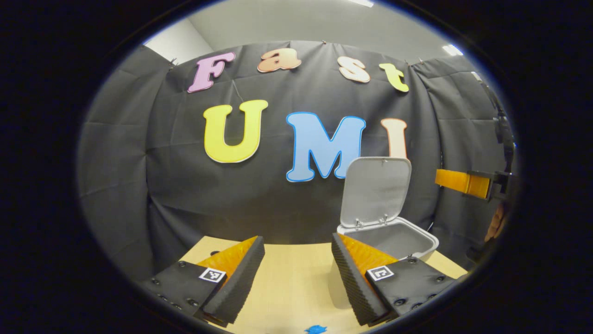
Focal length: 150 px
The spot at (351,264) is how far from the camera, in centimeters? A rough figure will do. Somewhere near 8cm.
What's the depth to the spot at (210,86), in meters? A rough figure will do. 0.65m.
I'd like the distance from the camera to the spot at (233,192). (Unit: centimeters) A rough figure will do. Close to 67cm.
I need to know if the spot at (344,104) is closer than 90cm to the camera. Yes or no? yes
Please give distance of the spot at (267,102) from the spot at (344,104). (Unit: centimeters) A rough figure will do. ~41cm
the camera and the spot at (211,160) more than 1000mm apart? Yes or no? no
